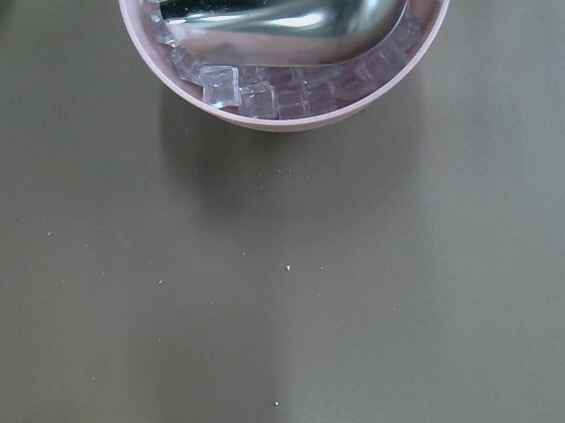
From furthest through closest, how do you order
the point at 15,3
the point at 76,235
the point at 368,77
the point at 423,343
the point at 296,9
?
1. the point at 15,3
2. the point at 76,235
3. the point at 423,343
4. the point at 368,77
5. the point at 296,9

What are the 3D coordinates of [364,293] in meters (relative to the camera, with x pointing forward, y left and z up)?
(0.342, -0.061, -0.061)

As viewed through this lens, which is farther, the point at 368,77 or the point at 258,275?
the point at 258,275

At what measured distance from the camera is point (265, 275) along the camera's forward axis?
347 millimetres

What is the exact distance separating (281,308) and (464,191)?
0.163 metres

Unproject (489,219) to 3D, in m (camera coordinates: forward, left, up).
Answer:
(0.343, -0.154, -0.006)

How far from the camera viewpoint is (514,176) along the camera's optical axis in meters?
0.346

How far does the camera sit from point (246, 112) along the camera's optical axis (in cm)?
30.0

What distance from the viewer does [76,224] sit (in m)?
0.360

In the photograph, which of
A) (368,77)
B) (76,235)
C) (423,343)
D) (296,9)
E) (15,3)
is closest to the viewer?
(296,9)

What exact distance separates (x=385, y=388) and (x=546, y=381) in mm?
114

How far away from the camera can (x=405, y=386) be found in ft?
1.092

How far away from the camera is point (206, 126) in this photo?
36.4 centimetres

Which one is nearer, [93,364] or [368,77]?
[368,77]

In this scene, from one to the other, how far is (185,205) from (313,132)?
114 mm

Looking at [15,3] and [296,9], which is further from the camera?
[15,3]

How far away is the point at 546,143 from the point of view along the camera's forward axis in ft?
1.141

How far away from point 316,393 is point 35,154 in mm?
288

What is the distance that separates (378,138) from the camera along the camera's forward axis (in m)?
0.355

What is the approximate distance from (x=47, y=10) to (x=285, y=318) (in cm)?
31.9

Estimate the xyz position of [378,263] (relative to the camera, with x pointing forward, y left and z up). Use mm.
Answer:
(344, -71, -39)

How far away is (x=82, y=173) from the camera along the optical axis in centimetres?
36.4

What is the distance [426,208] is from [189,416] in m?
0.235
